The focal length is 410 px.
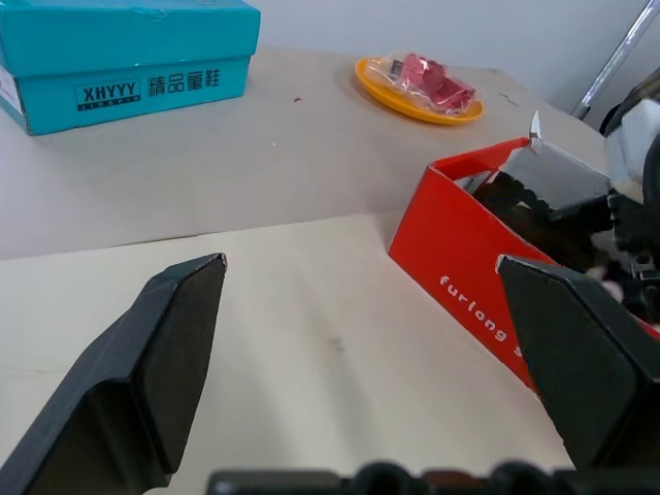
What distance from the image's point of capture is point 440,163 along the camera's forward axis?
25.2cm

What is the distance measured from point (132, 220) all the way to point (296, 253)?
0.362 feet

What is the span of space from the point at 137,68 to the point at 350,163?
193 mm

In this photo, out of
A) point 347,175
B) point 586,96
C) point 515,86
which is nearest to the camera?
point 347,175

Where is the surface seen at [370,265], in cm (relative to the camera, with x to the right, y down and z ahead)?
(2.8, 1.1, 28.3)

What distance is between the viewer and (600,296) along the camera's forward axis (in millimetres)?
73

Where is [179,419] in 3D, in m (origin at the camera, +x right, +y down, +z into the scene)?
(-0.027, 0.030, 0.072)

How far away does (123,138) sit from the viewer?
0.339 m

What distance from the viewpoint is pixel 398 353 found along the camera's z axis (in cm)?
23.2

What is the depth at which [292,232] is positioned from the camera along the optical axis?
0.291 m

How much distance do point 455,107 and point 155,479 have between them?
0.534 m

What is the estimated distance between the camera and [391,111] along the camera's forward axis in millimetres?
506

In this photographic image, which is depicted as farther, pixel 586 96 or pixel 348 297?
pixel 586 96

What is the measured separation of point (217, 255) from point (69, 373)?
4.2 centimetres

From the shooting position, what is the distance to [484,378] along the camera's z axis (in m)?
0.232

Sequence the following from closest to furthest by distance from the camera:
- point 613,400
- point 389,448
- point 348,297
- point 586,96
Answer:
point 613,400 < point 389,448 < point 348,297 < point 586,96

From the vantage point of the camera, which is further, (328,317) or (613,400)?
(328,317)

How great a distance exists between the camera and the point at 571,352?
0.240 feet

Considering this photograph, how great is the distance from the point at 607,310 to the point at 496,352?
0.192 metres

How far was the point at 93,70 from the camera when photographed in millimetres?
300

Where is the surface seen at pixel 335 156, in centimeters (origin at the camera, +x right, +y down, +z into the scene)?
(0.6, -8.8, 38.5)

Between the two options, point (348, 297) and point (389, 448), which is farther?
point (348, 297)

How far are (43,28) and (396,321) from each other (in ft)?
0.958
